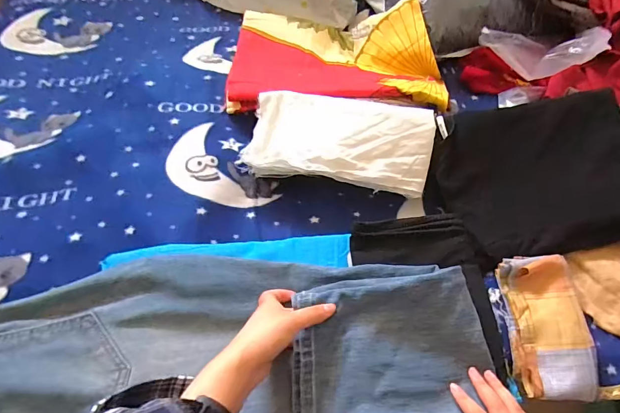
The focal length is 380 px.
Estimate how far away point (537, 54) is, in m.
0.714
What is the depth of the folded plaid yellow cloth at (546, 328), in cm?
49.0
